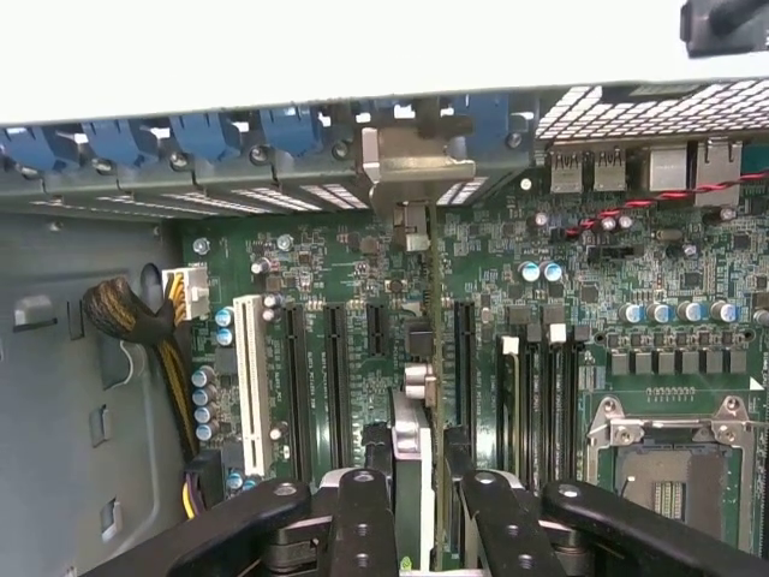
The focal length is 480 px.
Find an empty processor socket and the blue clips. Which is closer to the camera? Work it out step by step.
Empty processor socket: at (679, 470), depth ≈ 22.1 cm
Blue clips: at (290, 126), depth ≈ 10.1 cm
Compare the depths: 10.1 < 22.1
Closer: blue clips
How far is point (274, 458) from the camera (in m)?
0.24
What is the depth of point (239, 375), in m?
0.22
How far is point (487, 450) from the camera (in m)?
0.23
